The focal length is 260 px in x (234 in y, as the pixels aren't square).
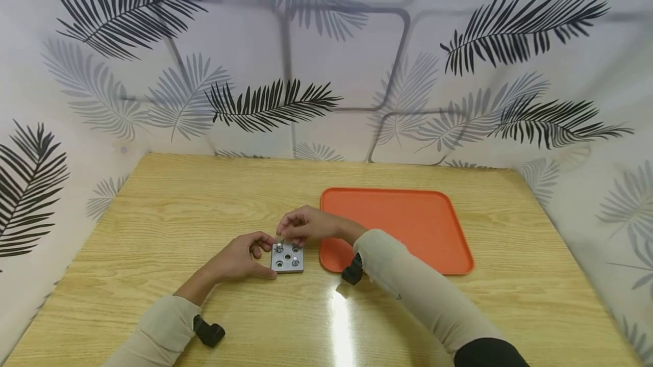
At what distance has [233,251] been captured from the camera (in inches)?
17.47

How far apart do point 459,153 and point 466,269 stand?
1.018 ft

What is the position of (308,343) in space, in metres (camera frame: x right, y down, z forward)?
(-0.027, 0.286, 0.427)

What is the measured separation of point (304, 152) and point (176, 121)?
297 millimetres

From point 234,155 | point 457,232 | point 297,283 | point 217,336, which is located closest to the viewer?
point 217,336

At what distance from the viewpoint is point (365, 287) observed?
0.484 m

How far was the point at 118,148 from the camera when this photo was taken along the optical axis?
1.943 ft

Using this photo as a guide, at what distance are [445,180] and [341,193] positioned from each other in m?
0.282

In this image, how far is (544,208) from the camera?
0.633m

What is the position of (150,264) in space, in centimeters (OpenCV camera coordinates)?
(-33.4, 17.1, 50.5)

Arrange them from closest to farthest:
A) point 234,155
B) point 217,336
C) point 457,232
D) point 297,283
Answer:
1. point 217,336
2. point 297,283
3. point 457,232
4. point 234,155

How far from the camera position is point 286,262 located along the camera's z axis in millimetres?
495

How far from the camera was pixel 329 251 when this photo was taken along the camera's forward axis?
0.523m

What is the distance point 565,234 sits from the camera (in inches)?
22.68

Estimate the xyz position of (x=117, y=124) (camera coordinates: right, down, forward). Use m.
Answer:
(-0.434, -0.138, 0.551)

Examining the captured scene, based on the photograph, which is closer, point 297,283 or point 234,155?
point 297,283

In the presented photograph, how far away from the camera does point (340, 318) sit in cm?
45.3

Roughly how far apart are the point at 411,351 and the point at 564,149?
561 millimetres

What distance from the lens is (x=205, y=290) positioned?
40.6 cm

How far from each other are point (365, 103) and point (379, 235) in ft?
0.962

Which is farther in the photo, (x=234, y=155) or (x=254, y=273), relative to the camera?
(x=234, y=155)

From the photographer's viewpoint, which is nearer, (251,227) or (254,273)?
(254,273)

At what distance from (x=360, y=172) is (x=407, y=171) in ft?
0.403
